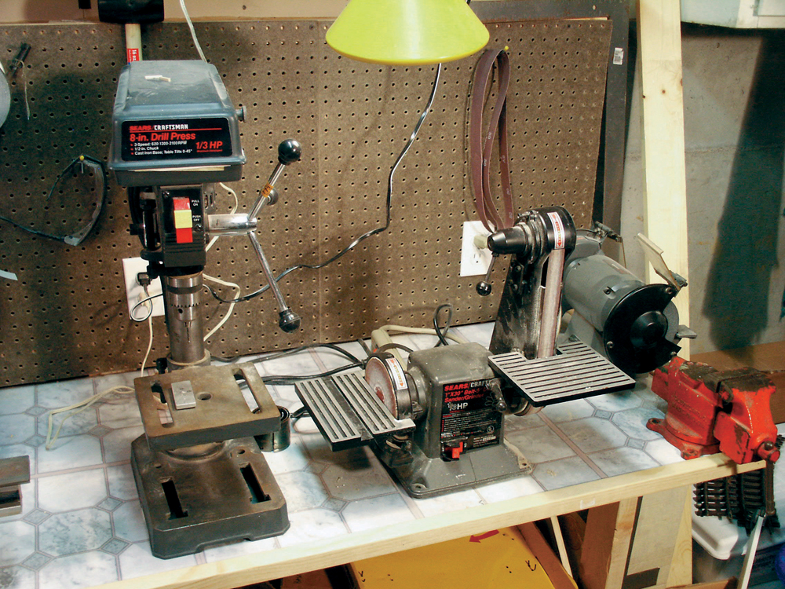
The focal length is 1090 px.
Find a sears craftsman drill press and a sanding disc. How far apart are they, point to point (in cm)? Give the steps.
Sears craftsman drill press: at (172, 234), depth ≈ 130.0 cm
Sanding disc: at (386, 381), depth ≈ 141.5 cm
Difference in the image plane ≈ 31.4 cm
Depth difference = 141.5 - 130.0 = 11.5 cm
Distance = sqrt(difference in the image plane^2 + depth difference^2) = sqrt(31.4^2 + 11.5^2) = 33.4 cm
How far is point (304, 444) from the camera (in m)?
1.514
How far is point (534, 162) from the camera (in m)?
1.779
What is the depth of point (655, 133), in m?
1.764
